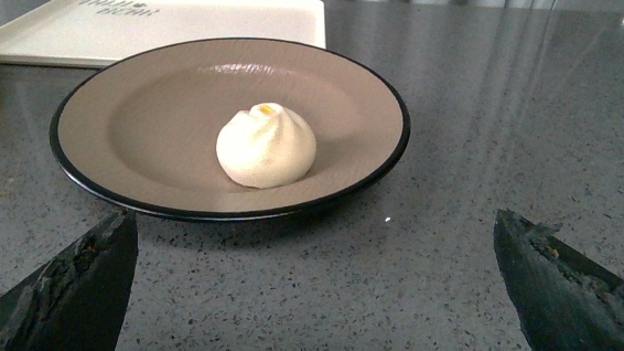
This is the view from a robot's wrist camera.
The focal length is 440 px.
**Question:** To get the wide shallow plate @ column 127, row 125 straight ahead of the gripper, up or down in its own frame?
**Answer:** Down

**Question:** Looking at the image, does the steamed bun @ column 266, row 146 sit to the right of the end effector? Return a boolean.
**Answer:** False

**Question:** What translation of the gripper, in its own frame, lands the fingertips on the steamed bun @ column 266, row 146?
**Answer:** 0.011 m left; 0.060 m down; 0.123 m forward

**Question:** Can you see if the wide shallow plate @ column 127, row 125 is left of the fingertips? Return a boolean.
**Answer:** True

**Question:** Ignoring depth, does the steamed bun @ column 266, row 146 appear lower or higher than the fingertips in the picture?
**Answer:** Higher

